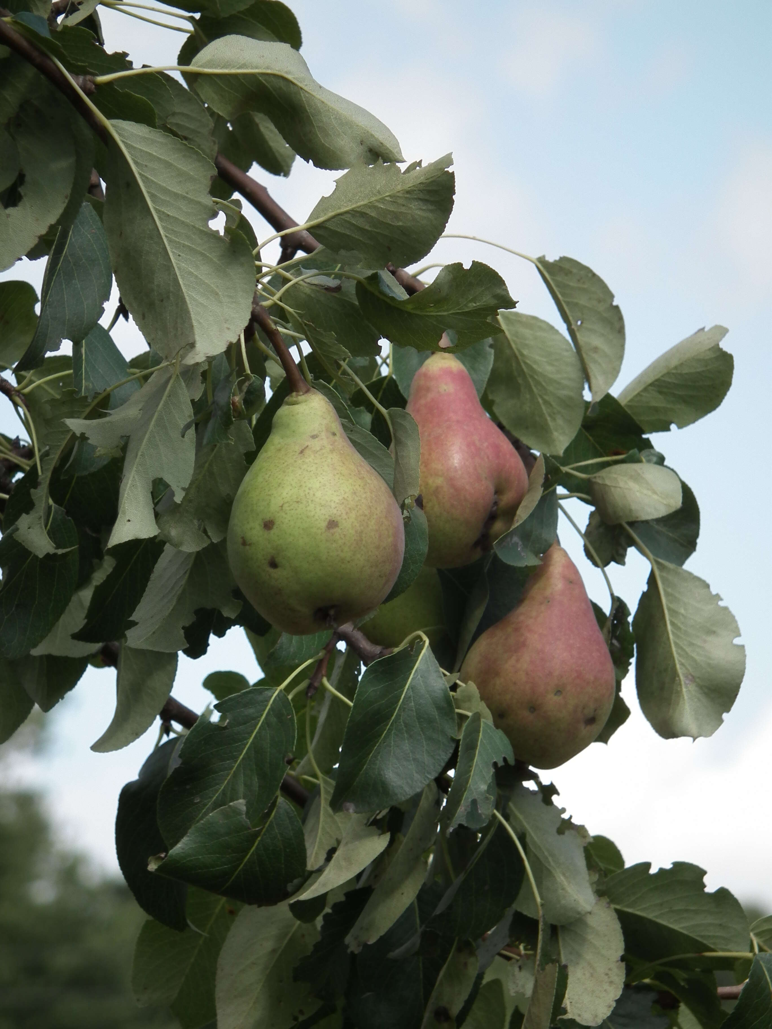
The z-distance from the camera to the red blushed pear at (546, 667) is 655 millimetres.
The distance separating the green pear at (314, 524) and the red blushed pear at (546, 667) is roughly 180 millimetres.
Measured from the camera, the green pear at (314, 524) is 511 millimetres away.
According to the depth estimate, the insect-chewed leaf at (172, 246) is 521 millimetres from the camera.
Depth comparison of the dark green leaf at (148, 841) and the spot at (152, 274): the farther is the dark green leaf at (148, 841).
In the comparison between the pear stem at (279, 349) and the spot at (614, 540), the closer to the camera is the pear stem at (279, 349).
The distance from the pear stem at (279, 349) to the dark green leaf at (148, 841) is 263 millimetres.
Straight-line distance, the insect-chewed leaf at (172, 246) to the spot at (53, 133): 62 millimetres.
